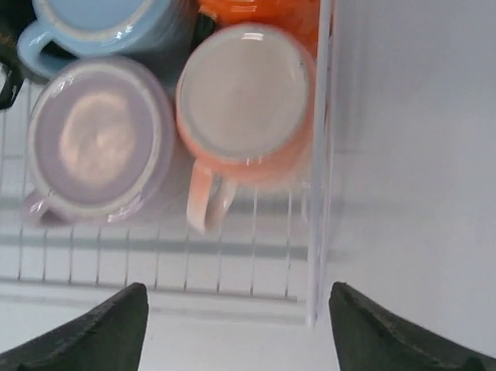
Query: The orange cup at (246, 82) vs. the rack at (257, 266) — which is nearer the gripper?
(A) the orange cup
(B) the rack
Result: (A)
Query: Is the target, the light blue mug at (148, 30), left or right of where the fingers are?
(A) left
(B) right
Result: (A)
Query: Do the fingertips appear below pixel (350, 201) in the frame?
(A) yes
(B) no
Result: (A)
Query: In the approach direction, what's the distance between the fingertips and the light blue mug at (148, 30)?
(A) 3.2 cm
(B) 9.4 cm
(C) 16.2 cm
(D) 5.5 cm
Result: (C)
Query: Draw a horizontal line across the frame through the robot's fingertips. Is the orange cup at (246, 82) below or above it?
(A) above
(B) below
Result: (A)
